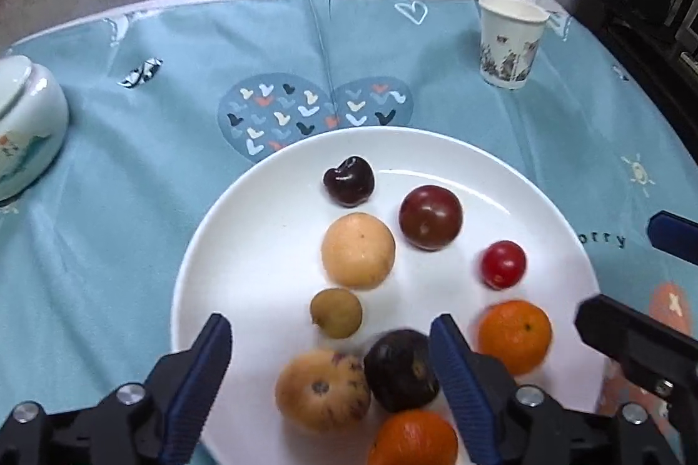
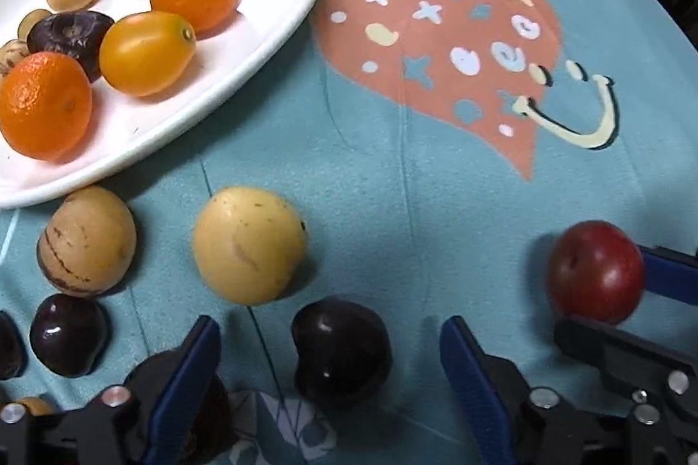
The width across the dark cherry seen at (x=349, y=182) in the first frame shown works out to 32 millimeters.
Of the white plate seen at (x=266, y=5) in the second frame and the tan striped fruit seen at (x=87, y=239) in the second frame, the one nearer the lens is the tan striped fruit.
